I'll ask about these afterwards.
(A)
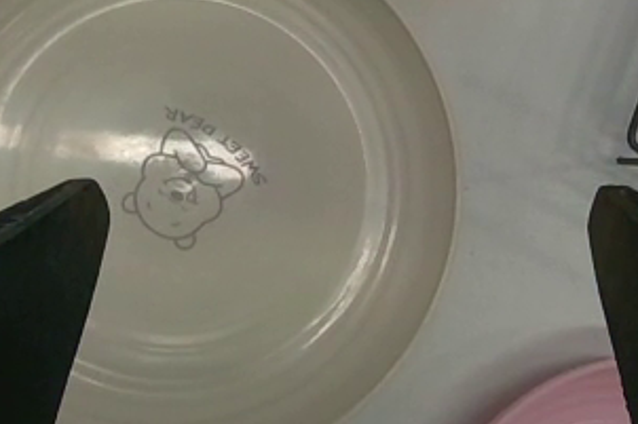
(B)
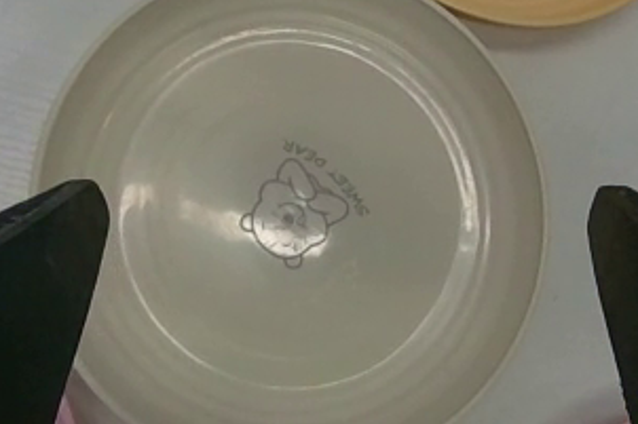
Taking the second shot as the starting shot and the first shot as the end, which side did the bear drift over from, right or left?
Right
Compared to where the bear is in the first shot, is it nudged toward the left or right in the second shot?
Right
